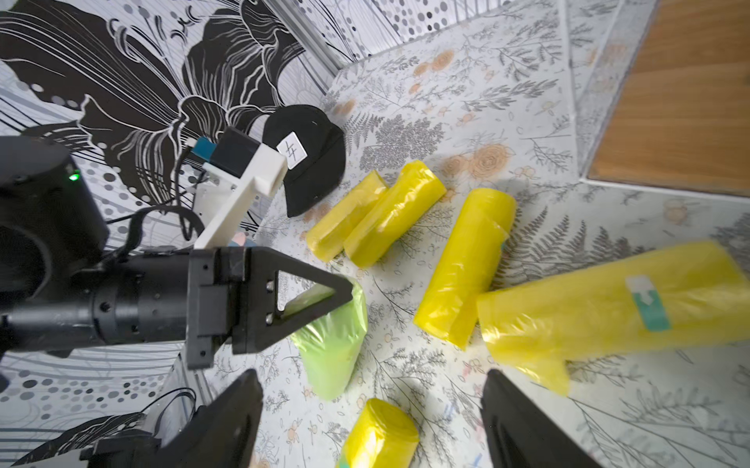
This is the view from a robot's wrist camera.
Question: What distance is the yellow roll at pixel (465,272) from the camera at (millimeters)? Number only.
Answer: 222

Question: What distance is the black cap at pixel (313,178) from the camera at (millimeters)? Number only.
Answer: 495

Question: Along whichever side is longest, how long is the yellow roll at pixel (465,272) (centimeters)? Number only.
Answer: 12.9

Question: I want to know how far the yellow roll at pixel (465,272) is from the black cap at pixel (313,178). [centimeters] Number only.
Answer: 35.5

